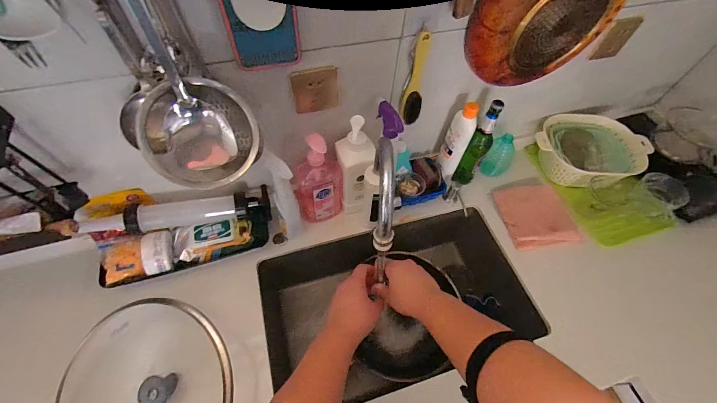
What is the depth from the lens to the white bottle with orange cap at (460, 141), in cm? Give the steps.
Opposite edges: (477, 102), (442, 176)
Physical span across the line of sight: about 19.9 cm
Span in pixels = sqrt((477 - 442)^2 + (176 - 102)^2) = 82 px
Focal length: about 310 px
Distance = focal length * physical span / span in pixels = 310 * 19.9 / 82 = 75.2 cm
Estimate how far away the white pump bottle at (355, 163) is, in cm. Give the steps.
Opposite edges: (350, 118), (363, 207)
Physical span across the line of sight: about 20.4 cm
Span in pixels = sqrt((363 - 350)^2 + (207 - 118)^2) = 90 px
Distance = focal length * physical span / span in pixels = 310 * 20.4 / 90 = 70.3 cm
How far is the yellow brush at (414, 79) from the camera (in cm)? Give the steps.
Opposite edges: (421, 30), (407, 125)
Physical span across the line of sight: about 19.0 cm
Span in pixels = sqrt((421 - 407)^2 + (125 - 30)^2) = 96 px
Distance = focal length * physical span / span in pixels = 310 * 19.0 / 96 = 61.4 cm
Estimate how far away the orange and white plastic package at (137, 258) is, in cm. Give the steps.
Opposite edges: (102, 267), (173, 248)
Physical span across the line of sight: about 15.6 cm
Span in pixels = sqrt((173 - 102)^2 + (267 - 248)^2) = 73 px
Distance = focal length * physical span / span in pixels = 310 * 15.6 / 73 = 66.2 cm
